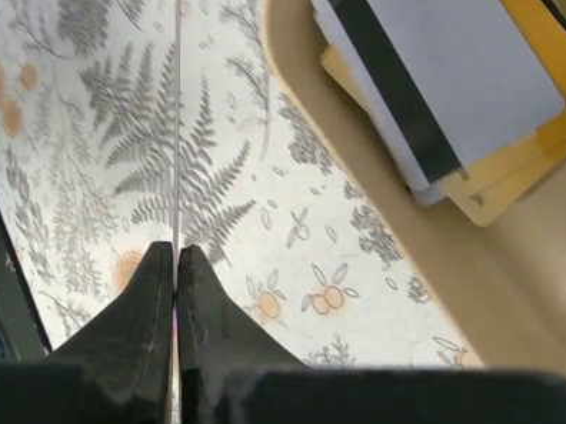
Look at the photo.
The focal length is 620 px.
Determine the distance from the point at x=230, y=107 to the point at x=209, y=50. Answer in millimetres. Answer: ~32 millimetres
Which lies at a shorter distance from the camera: the point at x=366, y=82 or the point at x=209, y=50? Answer: the point at x=366, y=82
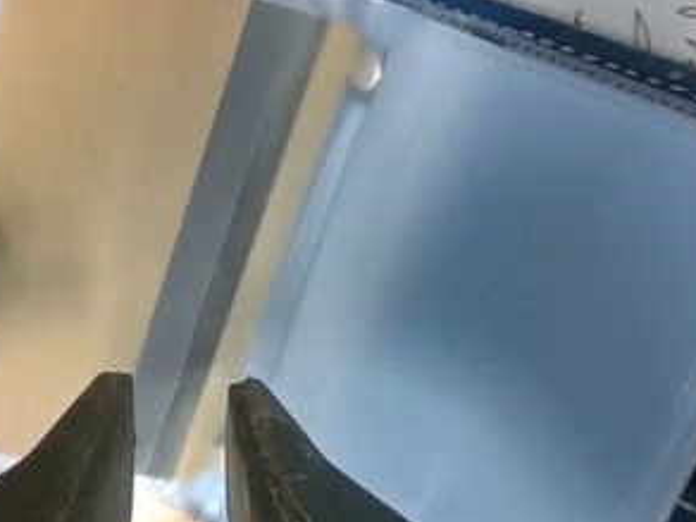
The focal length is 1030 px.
Determine the distance from the point at x=361, y=222 to the point at x=206, y=435. Answer in millimetres. Answer: ~48 millimetres
Which lies at a shorter distance from the camera: the point at x=537, y=108 or the point at x=206, y=435? Answer: the point at x=537, y=108
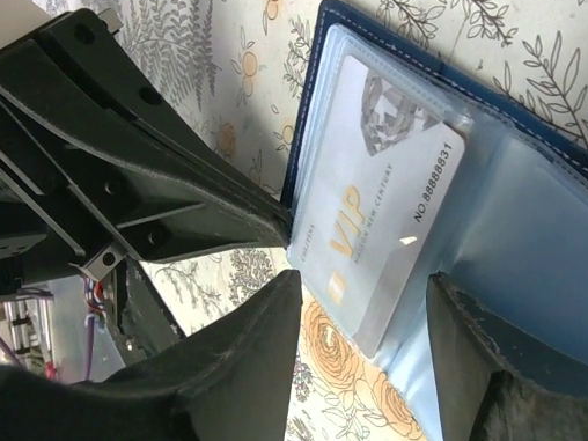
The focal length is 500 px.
Determine the distance from the point at x=570, y=387 to the point at x=442, y=208. Answer in millimetres. Answer: ~70 millimetres
Which lies at a shorter distance from the camera: the point at x=515, y=175 or the point at x=469, y=405? Answer: the point at x=469, y=405
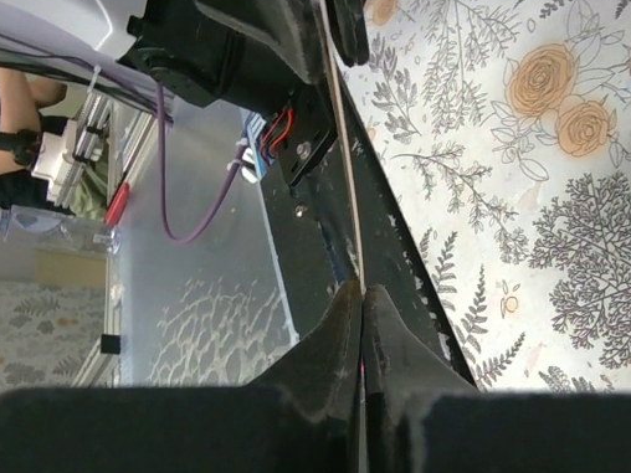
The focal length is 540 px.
Determine the distance from the point at x=216, y=256 to the point at x=538, y=238. Answer in millimetres. Answer: ~367 millimetres
Which lies at a shorter distance from the camera: the point at x=586, y=250 or the point at x=44, y=174? Answer: the point at x=586, y=250
